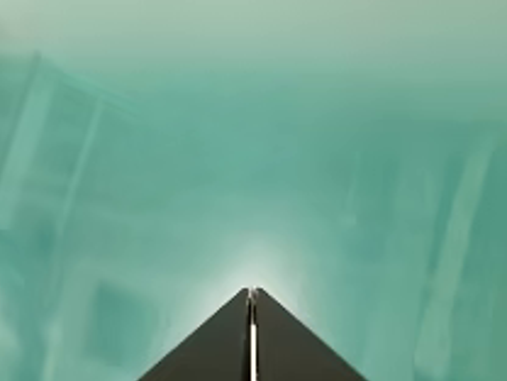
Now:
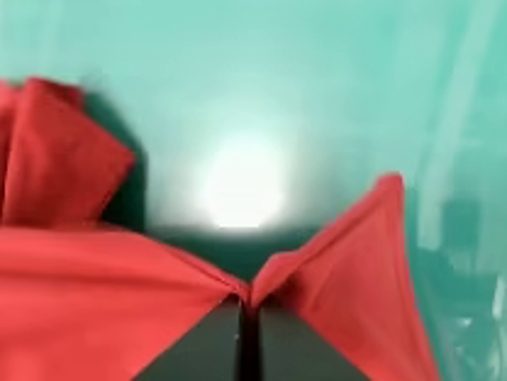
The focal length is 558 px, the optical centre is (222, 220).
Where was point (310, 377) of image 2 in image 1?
on the gripper
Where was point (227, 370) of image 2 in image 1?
on the gripper
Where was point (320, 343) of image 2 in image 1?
on the gripper
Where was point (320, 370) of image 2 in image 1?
on the gripper
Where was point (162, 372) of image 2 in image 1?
on the gripper
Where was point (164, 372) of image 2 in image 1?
on the gripper
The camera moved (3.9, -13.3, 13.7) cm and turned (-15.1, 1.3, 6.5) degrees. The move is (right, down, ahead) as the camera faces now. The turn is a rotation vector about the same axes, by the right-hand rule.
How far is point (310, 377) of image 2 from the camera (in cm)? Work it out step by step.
Match in image 1: it moves with the camera, so can't triangulate
Depth by eye ≈ 11.2 cm
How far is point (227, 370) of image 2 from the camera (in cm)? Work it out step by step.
Match in image 1: it moves with the camera, so can't triangulate
Depth by eye ≈ 11.2 cm
